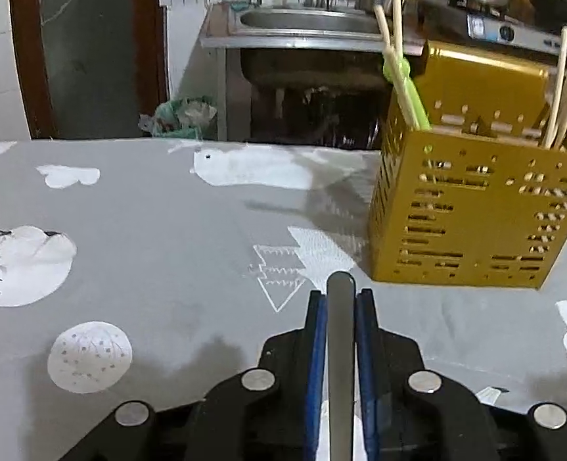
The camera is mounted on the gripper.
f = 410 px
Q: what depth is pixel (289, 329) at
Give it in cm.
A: 26.3 centimeters
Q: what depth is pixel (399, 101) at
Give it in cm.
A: 24.9 centimeters
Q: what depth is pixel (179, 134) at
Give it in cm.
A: 119.9 centimeters
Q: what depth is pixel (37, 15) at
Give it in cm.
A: 119.9 centimeters
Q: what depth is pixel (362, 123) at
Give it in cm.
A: 138.2 centimeters
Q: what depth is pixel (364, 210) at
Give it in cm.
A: 36.4 centimeters
